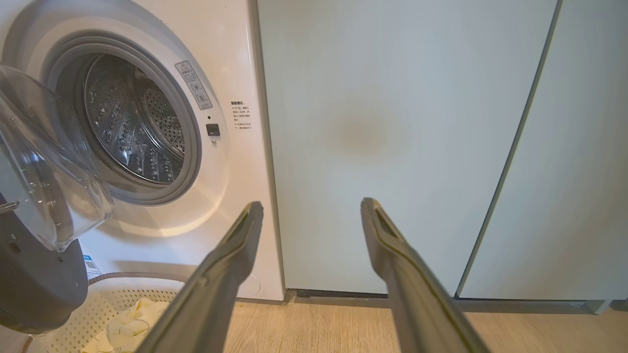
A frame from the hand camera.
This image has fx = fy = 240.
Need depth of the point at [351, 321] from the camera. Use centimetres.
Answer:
approx. 60.1 centimetres
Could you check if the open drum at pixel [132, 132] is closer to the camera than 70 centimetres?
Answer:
yes
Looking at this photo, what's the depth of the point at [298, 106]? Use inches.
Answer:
approx. 15.2 inches
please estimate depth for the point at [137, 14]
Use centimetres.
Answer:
approx. 34.7 centimetres
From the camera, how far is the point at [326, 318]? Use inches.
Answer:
approx. 23.9 inches
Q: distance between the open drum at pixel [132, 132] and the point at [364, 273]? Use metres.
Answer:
approx. 0.604 metres
